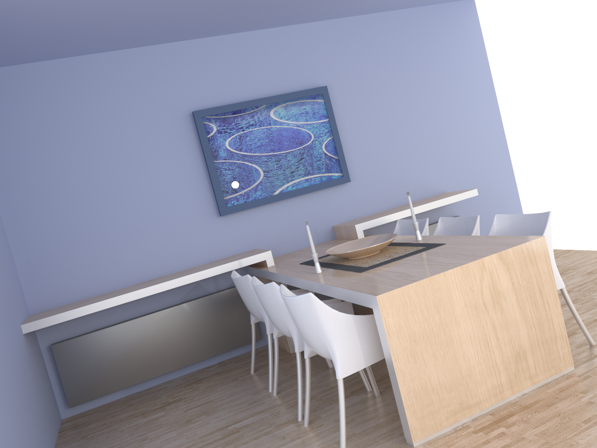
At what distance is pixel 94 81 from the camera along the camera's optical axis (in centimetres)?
410

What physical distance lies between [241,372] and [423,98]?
3.15m

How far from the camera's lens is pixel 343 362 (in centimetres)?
240

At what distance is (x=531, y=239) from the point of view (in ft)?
8.60

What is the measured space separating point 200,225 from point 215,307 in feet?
2.28

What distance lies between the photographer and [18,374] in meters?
3.07

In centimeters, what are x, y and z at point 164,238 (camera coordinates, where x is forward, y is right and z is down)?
(426, -110, 12)

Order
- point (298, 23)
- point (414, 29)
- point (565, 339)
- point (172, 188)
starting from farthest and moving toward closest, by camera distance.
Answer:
point (414, 29) → point (298, 23) → point (172, 188) → point (565, 339)

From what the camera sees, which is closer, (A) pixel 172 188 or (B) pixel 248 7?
(B) pixel 248 7

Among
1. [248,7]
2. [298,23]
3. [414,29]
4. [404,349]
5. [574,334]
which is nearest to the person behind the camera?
[404,349]

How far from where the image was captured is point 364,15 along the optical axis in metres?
4.93

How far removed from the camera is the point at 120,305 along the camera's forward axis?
4.13m

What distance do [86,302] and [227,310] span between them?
3.64ft

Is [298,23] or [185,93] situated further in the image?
[298,23]

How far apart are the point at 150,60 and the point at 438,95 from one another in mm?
2792

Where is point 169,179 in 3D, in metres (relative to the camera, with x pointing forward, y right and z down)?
(4.28, -1.07, -0.37)

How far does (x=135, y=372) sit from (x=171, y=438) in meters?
1.11

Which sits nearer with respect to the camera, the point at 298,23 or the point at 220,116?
the point at 220,116

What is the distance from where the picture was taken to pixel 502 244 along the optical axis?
2.68m

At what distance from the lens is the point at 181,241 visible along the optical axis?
4.31 m

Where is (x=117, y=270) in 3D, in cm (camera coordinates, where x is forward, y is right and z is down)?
(413, -145, 38)

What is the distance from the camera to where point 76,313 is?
11.8ft

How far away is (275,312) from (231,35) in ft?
8.69
